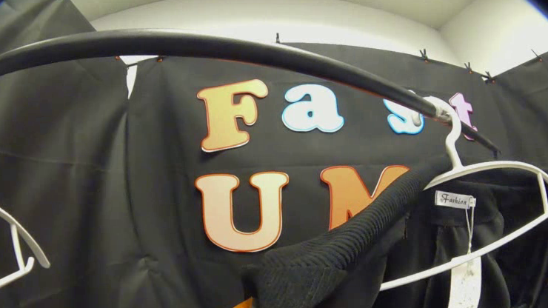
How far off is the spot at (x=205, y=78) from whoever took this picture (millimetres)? Somewhere near 1091 millimetres.
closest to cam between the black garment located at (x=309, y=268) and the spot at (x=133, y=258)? The black garment located at (x=309, y=268) is closer to the camera.
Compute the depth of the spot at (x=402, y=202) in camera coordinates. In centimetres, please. I'd say 16.1 centimetres.
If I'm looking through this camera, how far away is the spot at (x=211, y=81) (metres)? I'd estimate 1.082 metres.
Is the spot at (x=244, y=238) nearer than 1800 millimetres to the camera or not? yes
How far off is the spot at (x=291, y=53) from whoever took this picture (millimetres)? Close to 149 millimetres.
